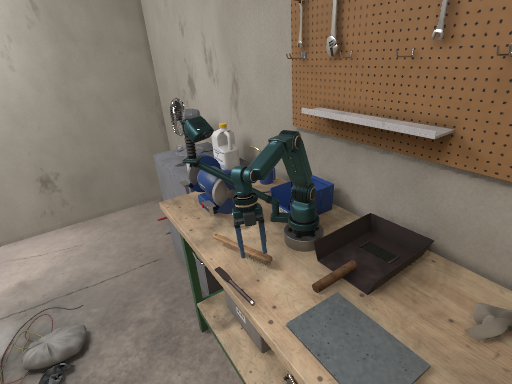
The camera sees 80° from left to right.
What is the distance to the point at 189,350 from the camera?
5.816 ft

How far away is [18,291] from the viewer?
91.94 inches

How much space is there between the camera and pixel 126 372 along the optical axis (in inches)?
65.99

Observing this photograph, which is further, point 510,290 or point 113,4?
point 113,4

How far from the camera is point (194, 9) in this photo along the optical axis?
200.9 cm

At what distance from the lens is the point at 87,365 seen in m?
1.731

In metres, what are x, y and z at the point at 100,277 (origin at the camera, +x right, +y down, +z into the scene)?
(-1.243, 0.683, 2.418)

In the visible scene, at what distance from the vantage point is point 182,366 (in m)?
1.685

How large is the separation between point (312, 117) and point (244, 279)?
2.465 ft

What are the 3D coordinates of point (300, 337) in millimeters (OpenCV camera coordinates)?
(112, 365, 760)

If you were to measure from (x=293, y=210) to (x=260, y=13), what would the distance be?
3.283ft

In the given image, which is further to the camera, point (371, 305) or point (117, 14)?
point (117, 14)

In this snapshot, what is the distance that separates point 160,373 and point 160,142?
2.431 metres

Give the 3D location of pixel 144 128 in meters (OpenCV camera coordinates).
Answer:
(-1.214, -0.691, 3.293)

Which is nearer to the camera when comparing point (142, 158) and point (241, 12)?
point (241, 12)

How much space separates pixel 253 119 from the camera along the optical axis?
70.07 inches

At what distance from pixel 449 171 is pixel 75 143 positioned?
3.174 metres

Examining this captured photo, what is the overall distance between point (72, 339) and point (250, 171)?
1.742 m

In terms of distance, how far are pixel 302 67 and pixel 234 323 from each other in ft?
4.322

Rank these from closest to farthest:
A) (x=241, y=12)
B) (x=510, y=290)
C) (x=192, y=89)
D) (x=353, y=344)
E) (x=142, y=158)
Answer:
(x=353, y=344)
(x=510, y=290)
(x=241, y=12)
(x=192, y=89)
(x=142, y=158)

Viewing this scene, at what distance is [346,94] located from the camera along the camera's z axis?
1128 millimetres

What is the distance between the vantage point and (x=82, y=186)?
315.1cm

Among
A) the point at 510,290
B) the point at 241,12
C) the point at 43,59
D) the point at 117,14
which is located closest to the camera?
the point at 510,290
